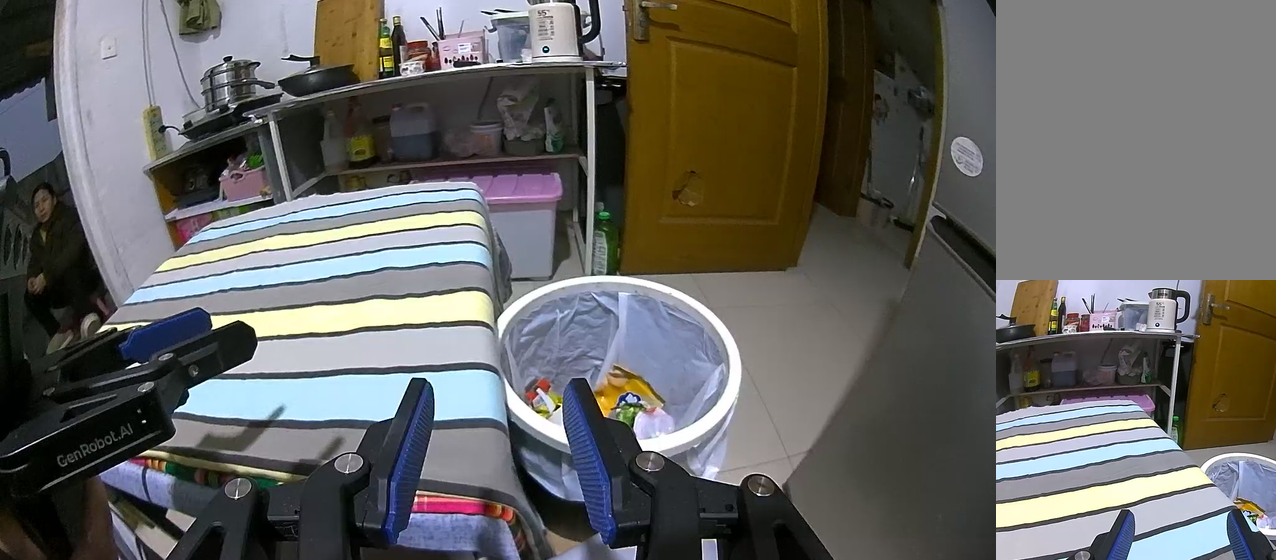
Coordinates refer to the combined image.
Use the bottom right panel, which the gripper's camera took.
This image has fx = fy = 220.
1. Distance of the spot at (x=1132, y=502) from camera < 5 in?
No.
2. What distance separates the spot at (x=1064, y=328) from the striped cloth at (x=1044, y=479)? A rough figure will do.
Roughly 44 in.
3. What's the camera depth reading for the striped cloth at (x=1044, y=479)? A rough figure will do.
Roughly 12 in.
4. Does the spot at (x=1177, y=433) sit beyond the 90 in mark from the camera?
No.
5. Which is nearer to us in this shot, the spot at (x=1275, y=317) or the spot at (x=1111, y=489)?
The spot at (x=1111, y=489).
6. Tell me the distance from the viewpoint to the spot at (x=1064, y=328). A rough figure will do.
Roughly 46 in.
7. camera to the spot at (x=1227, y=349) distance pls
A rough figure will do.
Roughly 46 in.
